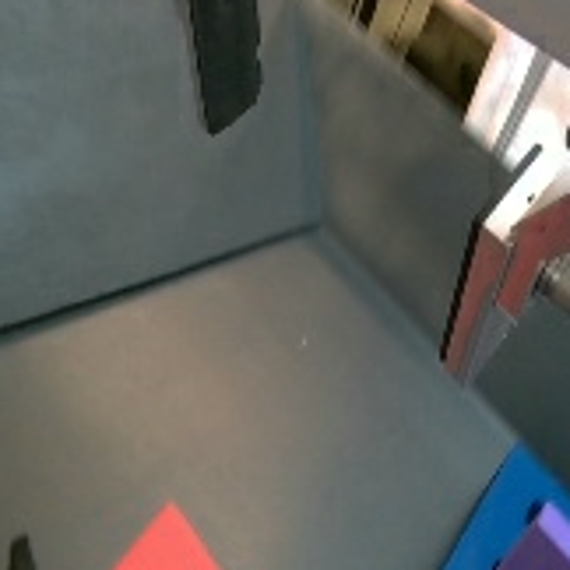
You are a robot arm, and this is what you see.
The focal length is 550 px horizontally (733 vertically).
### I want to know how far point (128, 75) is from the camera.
Roughly 45.2 cm from the viewpoint.

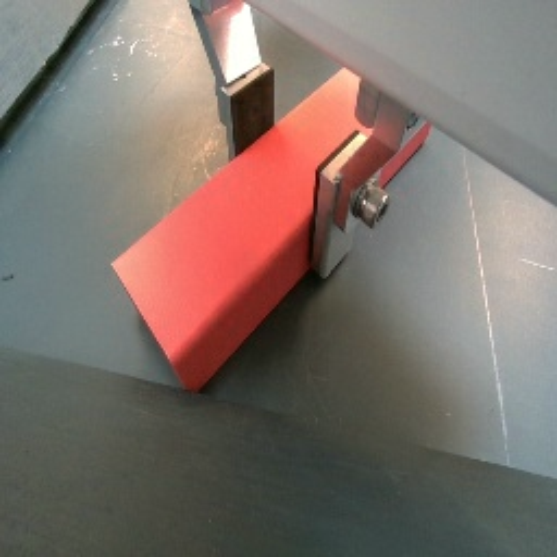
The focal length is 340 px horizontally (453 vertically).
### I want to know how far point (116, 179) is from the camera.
Roughly 17.5 cm from the viewpoint.

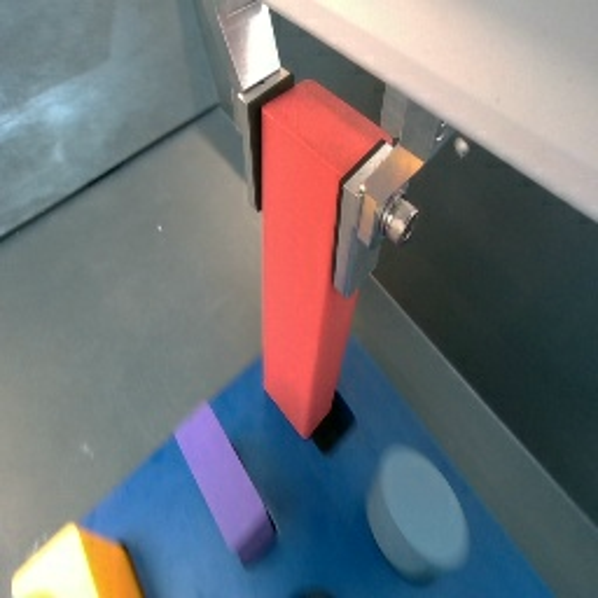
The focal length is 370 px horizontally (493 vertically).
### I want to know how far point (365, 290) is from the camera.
Roughly 33.8 cm from the viewpoint.

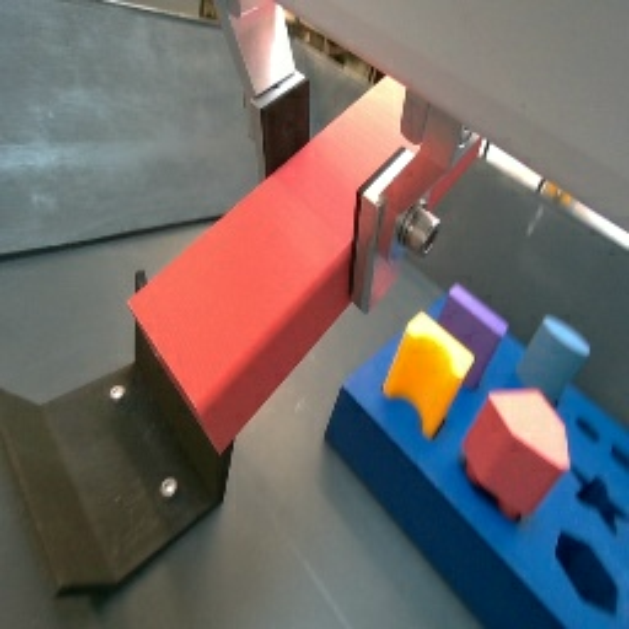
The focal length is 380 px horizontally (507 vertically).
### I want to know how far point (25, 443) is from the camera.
Roughly 23.0 cm from the viewpoint.

